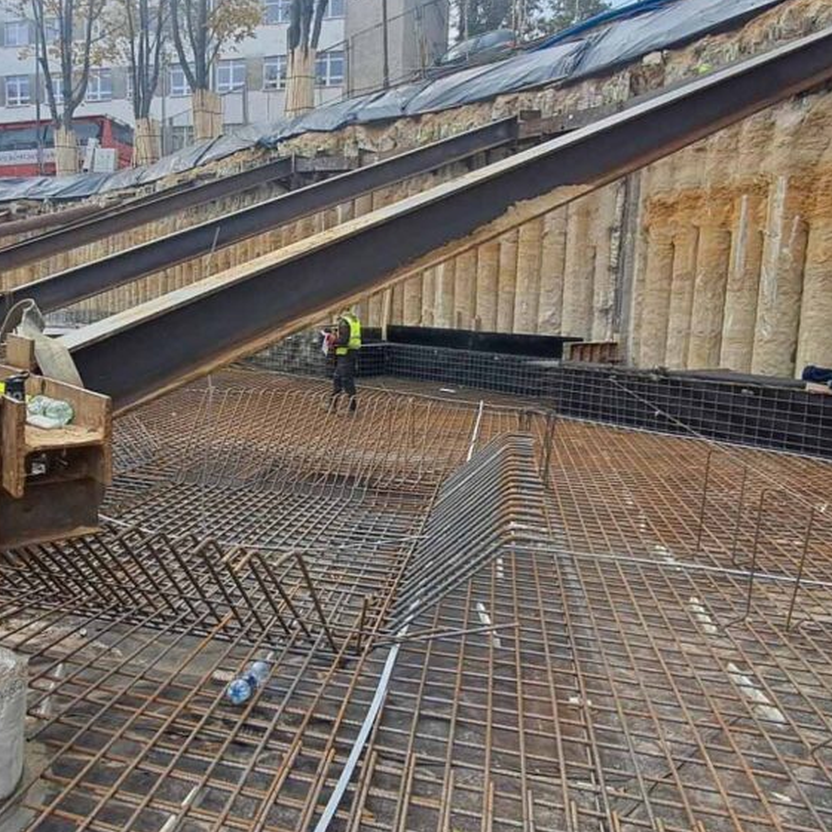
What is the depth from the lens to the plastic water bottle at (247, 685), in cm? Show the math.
Edge pixels: (226, 702), (271, 662)
True span parallel to the image plane ≈ 27.4 cm
Span in the image = √((271 - 226)² + (702 - 662)²) = 60 px
Focal length ≈ 730 px
Depth = focal length × true span / span in the image = 730 × 27.4 / 60 = 333.4 cm
